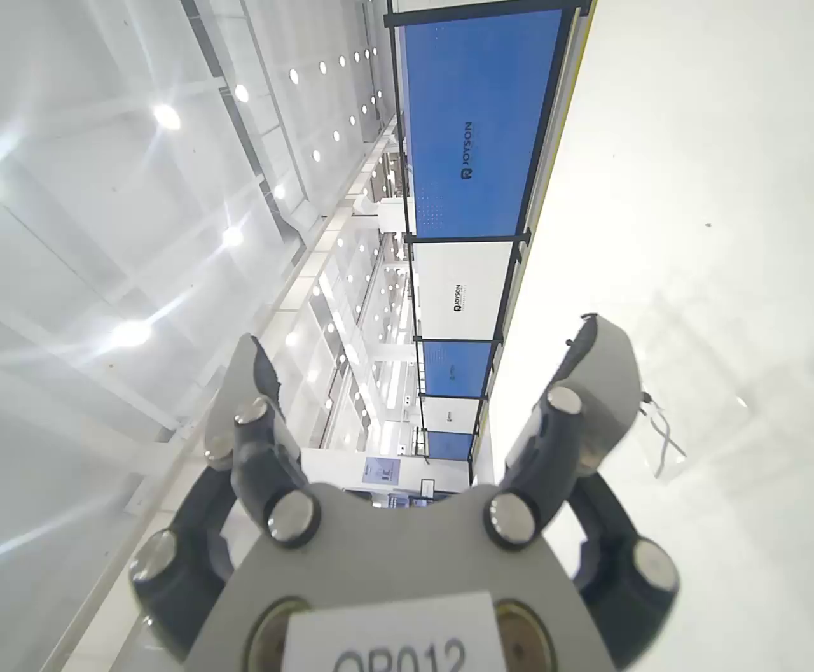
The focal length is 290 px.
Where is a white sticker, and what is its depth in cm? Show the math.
Position in the image: (388, 637)
Edges: (286, 631), (498, 631)
Span in pixels = 498 - 286 = 212 px
Real span ~ 3.3 cm
Distance = focal length * real span / span in pixels = 290 * 3.3 / 212 = 4.5 cm
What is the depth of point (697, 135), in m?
0.174
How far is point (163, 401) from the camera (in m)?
3.127
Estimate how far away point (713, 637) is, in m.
0.152
